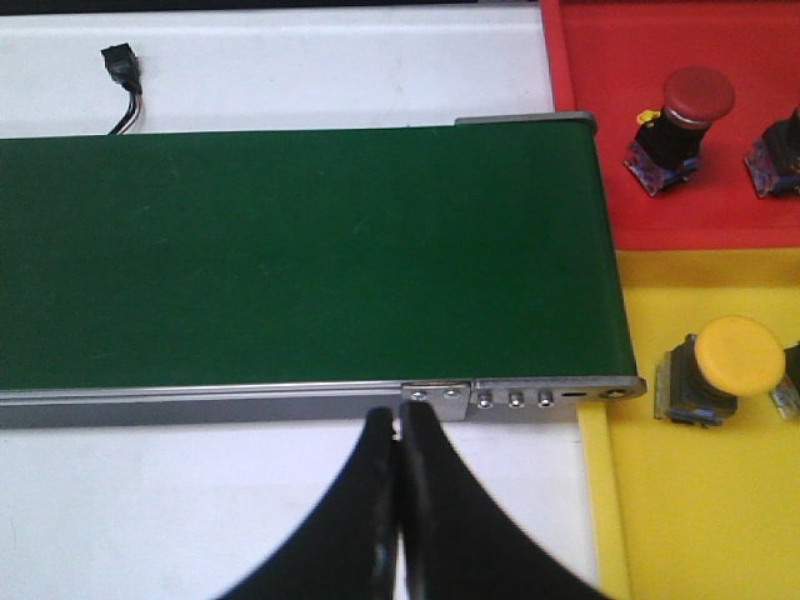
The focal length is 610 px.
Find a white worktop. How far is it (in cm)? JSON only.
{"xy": [151, 513], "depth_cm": 33.2}
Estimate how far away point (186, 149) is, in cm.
34.7
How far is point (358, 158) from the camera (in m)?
0.342
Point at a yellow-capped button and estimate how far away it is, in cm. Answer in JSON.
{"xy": [725, 368], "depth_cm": 27.5}
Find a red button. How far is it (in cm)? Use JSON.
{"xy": [681, 119], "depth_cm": 34.4}
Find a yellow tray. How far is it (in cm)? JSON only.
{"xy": [700, 501], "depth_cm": 32.2}
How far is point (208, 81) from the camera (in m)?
0.462
